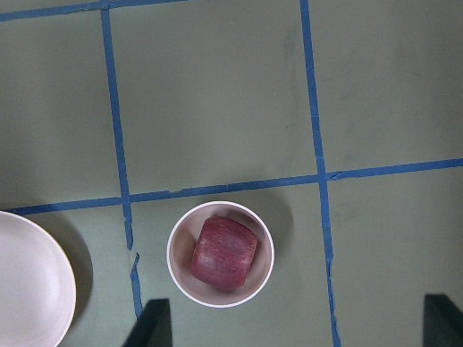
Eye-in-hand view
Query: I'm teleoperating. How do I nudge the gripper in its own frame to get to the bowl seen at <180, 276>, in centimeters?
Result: left 11.0 cm, then down 11.0 cm, then forward 30.1 cm
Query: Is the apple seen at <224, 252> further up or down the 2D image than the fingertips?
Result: up
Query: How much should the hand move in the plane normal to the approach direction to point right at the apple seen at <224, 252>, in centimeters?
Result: left 5.8 cm, then down 7.9 cm
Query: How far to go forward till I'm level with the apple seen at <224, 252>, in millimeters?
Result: 292 mm
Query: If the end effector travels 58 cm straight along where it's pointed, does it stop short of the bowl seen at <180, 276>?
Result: nope
